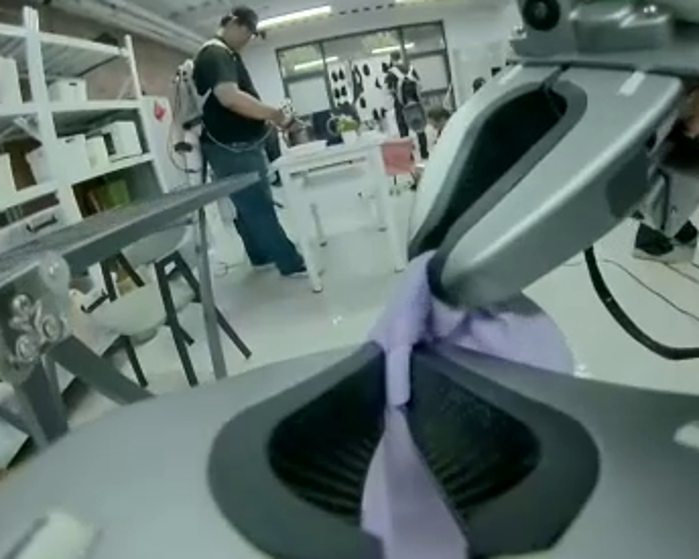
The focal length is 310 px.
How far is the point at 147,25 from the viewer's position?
2.30 m

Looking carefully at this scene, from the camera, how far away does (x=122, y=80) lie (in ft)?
7.61

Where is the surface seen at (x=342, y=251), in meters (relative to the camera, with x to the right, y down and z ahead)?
(-0.054, -0.203, 2.250)

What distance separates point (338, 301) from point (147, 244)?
98.5 cm

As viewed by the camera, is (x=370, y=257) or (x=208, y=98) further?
(x=370, y=257)

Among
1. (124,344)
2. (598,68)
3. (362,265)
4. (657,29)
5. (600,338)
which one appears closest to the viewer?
(657,29)

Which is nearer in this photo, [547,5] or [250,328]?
[547,5]

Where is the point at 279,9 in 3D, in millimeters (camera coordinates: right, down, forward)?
(-1146, -3716, 3239)

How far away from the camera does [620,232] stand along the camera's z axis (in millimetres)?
1433

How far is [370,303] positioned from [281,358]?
1.686 ft

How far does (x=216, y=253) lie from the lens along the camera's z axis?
278.1 cm

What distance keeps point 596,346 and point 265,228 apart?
5.850 ft

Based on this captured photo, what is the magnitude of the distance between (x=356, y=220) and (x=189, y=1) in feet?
11.71

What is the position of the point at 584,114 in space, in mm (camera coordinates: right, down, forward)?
(75, -49, 71)

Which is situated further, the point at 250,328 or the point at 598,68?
the point at 250,328

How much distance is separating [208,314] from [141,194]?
2.42 metres

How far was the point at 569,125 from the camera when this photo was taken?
2.89 inches

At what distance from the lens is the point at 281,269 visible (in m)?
2.06

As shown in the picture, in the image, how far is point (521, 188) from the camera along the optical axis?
7.8cm

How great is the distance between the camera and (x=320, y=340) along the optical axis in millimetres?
1472

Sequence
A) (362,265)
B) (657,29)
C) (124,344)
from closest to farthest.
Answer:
(657,29)
(124,344)
(362,265)

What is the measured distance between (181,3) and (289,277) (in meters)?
3.82

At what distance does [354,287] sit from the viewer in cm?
179.8
